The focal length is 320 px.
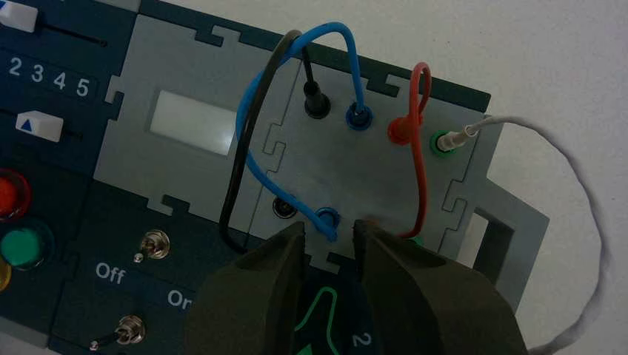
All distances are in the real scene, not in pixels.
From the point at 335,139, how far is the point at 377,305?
8.6 cm

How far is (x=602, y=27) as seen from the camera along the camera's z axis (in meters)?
0.229

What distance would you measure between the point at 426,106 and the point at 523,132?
0.417ft

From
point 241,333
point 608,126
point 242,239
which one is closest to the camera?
point 241,333

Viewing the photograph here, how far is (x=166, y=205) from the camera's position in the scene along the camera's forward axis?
17.8 centimetres

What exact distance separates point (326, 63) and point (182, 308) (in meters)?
0.158

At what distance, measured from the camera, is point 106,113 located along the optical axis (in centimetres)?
18.0

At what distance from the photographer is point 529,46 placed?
0.234m

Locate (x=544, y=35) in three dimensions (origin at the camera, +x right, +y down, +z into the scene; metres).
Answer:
(0.176, -0.108, 0.233)

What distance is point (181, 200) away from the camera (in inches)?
6.97

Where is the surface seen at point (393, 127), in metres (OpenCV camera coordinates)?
(0.043, -0.026, 0.160)

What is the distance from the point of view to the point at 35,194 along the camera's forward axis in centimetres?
18.6

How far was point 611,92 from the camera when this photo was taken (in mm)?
229

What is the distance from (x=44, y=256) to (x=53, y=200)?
1.33 inches

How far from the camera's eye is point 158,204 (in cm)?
17.8

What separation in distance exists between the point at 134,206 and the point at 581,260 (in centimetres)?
31.3

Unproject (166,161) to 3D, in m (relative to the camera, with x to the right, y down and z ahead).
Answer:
(-0.080, -0.010, 0.177)

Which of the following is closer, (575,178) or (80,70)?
(80,70)

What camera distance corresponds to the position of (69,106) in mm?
182

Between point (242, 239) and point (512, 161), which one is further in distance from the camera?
point (512, 161)

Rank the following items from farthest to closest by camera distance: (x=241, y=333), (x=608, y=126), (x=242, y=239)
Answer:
(x=608, y=126)
(x=242, y=239)
(x=241, y=333)

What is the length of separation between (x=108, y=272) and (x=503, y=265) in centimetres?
21.8

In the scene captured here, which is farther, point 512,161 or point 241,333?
point 512,161
